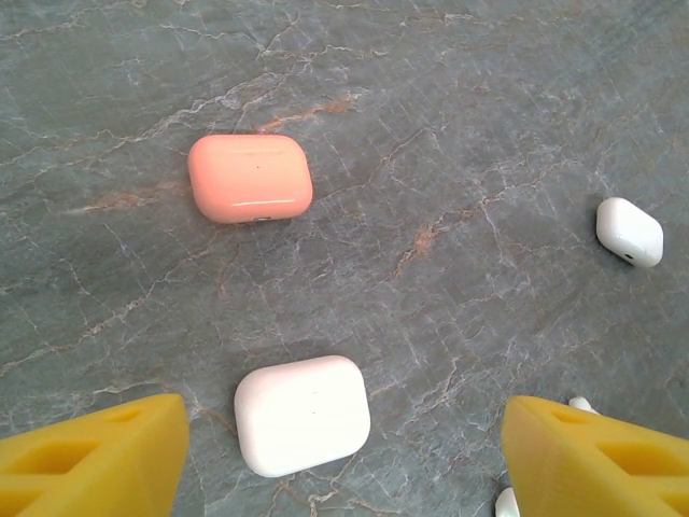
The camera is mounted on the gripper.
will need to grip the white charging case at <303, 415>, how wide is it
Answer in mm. 58 mm
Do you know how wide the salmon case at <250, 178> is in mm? 59 mm
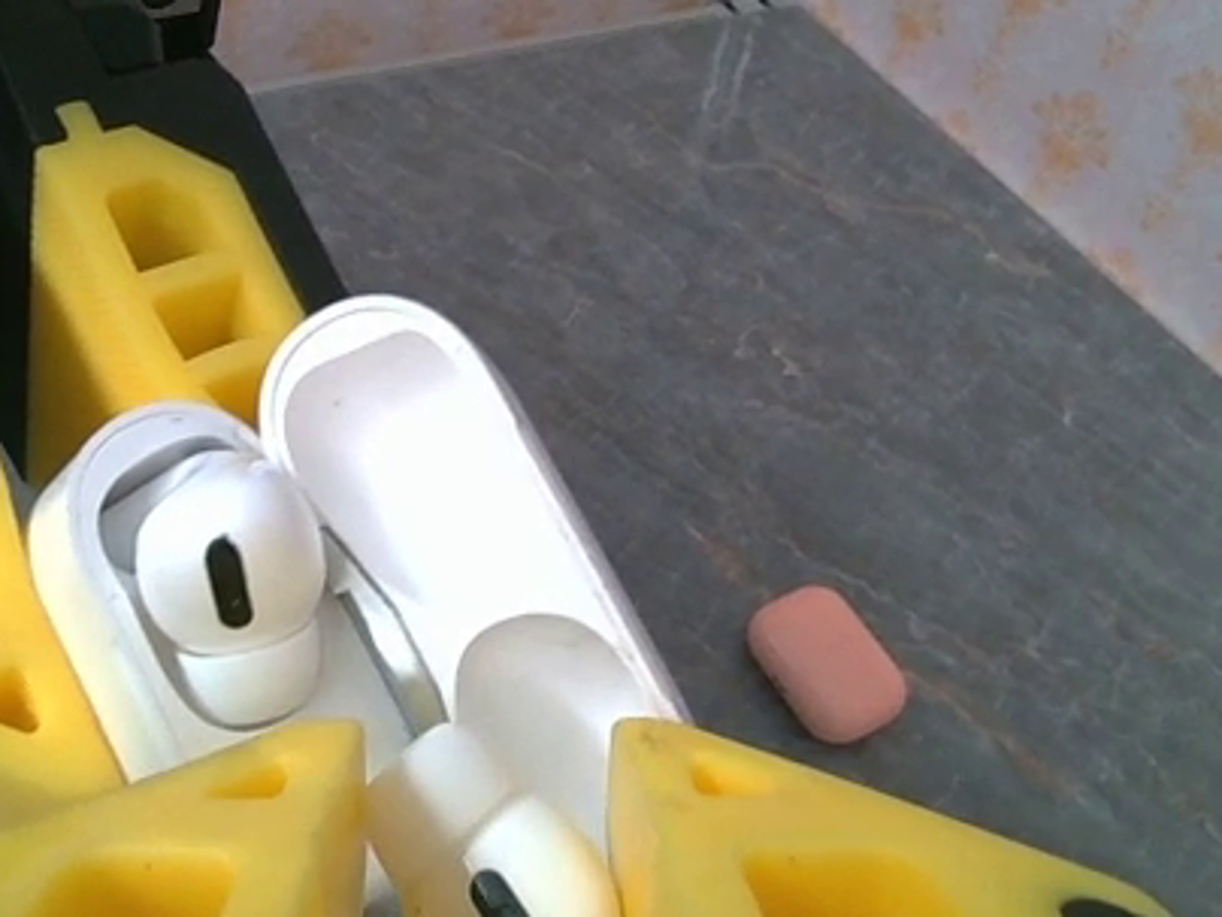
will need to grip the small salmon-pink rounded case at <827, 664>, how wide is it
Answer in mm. 61 mm
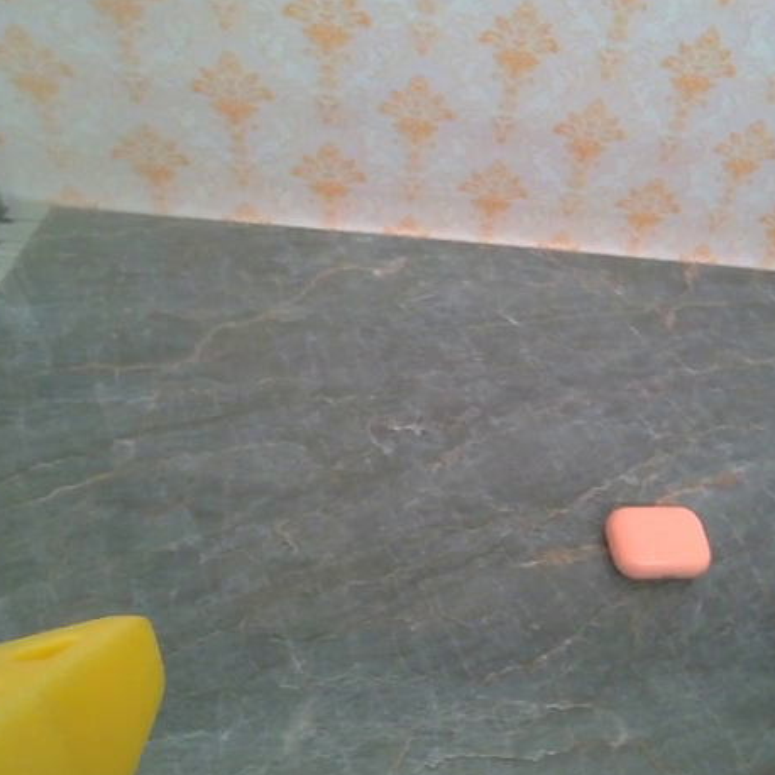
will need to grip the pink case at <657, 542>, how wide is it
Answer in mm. 43 mm
